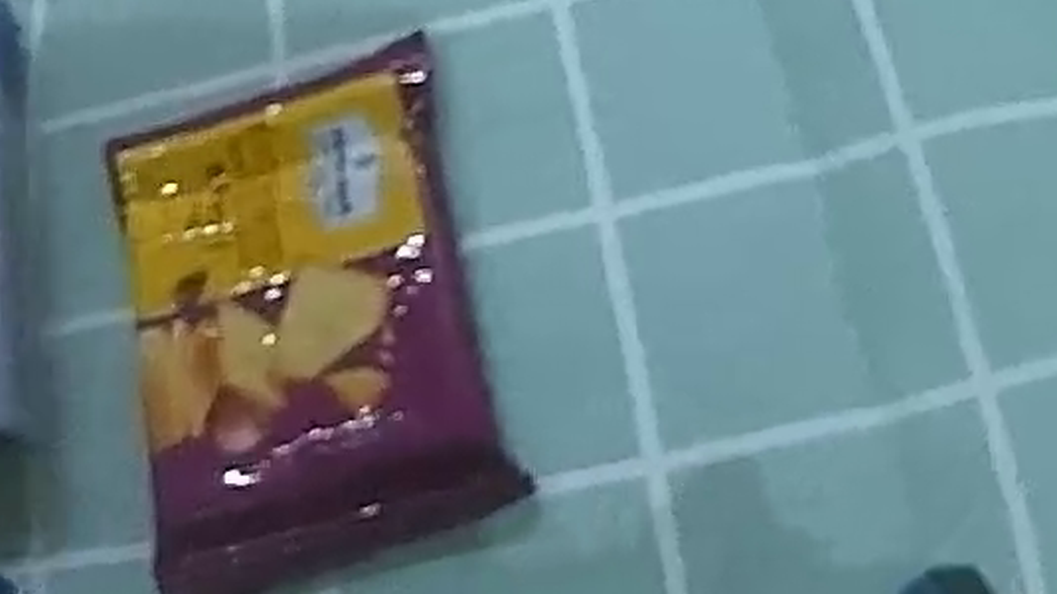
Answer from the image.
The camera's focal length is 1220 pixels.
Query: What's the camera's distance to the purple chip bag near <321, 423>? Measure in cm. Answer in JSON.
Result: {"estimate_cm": 14.9}
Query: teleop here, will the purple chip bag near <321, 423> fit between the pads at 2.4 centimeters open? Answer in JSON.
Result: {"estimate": false}
